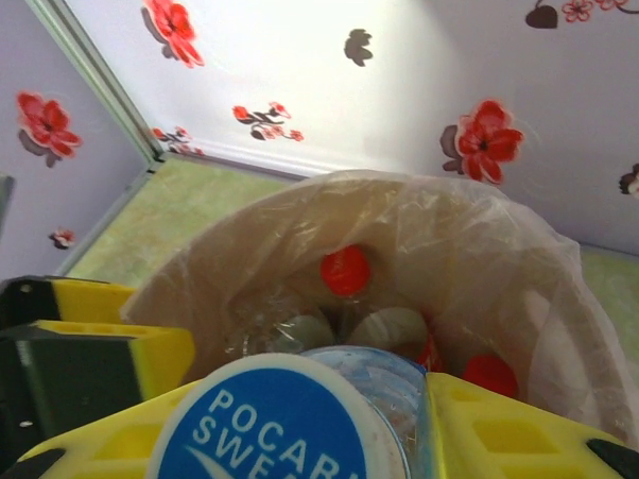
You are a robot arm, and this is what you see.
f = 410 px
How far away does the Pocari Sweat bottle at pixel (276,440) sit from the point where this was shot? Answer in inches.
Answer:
2.1 inches
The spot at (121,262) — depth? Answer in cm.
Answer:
63.1 centimeters
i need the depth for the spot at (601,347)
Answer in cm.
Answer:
15.9 centimeters
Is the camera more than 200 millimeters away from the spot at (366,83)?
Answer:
Yes
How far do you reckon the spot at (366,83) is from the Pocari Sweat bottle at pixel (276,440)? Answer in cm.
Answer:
46.9 centimeters
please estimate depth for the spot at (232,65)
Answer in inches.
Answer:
21.4 inches
